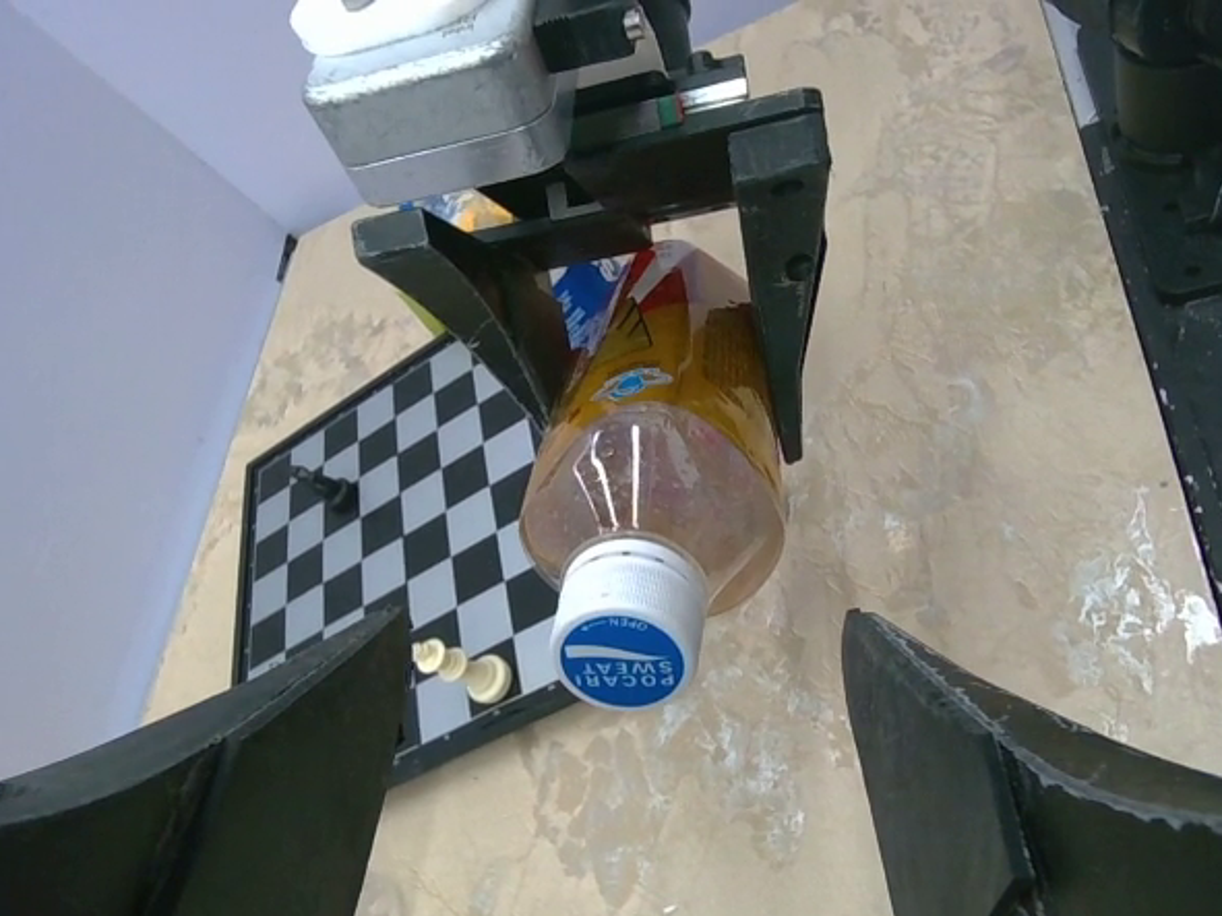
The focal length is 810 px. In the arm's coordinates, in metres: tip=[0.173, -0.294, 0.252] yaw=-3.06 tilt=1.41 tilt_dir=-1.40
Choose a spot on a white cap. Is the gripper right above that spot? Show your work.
White cap: at (635, 598)
Going straight down, the gripper lands at: (637, 644)
Error right in the picture: about 0.001 m
Error up in the picture: about 0.008 m
Picture right, in the arm's axes = (cos(yaw), sin(yaw)) = (cos(-3.06), sin(-3.06)) = (-0.997, -0.082)
Picture up, in the arm's axes = (-sin(yaw), cos(yaw)) = (0.082, -0.997)
Move = error right * picture right + error up * picture up = 0.001 * (-0.997, -0.082) + 0.008 * (0.082, -0.997) = (0.000, -0.008) m
Goal = tip + move = (0.173, -0.294) + (0.000, -0.008) = (0.173, -0.302) m
Distance to move = sqrt(0.000^2 + (-0.008)^2) = 0.008 m
Lined up (within 0.02 m)? 0.008 < 0.02, so yes
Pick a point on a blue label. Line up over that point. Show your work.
Blue label: at (621, 662)
Going straight down, the gripper lands at: (637, 644)
Error right in the picture: about -0.006 m
Error up in the picture: about -0.001 m
Picture right, in the arm's axes = (cos(yaw), sin(yaw)) = (cos(-3.06), sin(-3.06)) = (-0.997, -0.082)
Picture up, in the arm's axes = (-sin(yaw), cos(yaw)) = (0.082, -0.997)
Move = error right * picture right + error up * picture up = -0.006 * (-0.997, -0.082) + (-0.001) * (0.082, -0.997) = (0.006, 0.001) m
Goal = tip + move = (0.173, -0.294) + (0.006, 0.001) = (0.179, -0.293) m
Distance to move = sqrt(0.006^2 + 0.001^2) = 0.006 m
Lined up already (within 0.02 m)? 0.006 < 0.02, so yes
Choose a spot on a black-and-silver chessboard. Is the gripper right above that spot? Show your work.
Black-and-silver chessboard: at (433, 443)
Going straight down, the gripper lands at: (637, 644)
Error right in the picture: about -0.283 m
Error up in the picture: about 0.263 m
Picture right, in the arm's axes = (cos(yaw), sin(yaw)) = (cos(-3.06), sin(-3.06)) = (-0.997, -0.082)
Picture up, in the arm's axes = (-sin(yaw), cos(yaw)) = (0.082, -0.997)
Move = error right * picture right + error up * picture up = -0.283 * (-0.997, -0.082) + 0.263 * (0.082, -0.997) = (0.304, -0.239) m
Goal = tip + move = (0.173, -0.294) + (0.304, -0.239) = (0.477, -0.533) m
Distance to move = sqrt(0.304^2 + (-0.239)^2) = 0.387 m
Lined up (within 0.02 m)? 0.387 >= 0.02, so no
